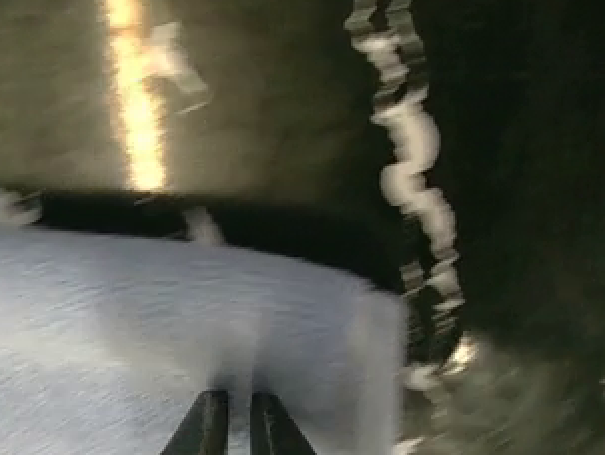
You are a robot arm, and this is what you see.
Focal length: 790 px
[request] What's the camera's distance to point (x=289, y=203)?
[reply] about 5.3 inches
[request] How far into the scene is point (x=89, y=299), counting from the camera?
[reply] about 5.7 inches
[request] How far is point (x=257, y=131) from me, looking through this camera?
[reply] about 5.2 inches
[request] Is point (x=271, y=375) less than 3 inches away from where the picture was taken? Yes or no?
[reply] no
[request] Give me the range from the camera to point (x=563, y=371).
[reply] about 5.5 inches
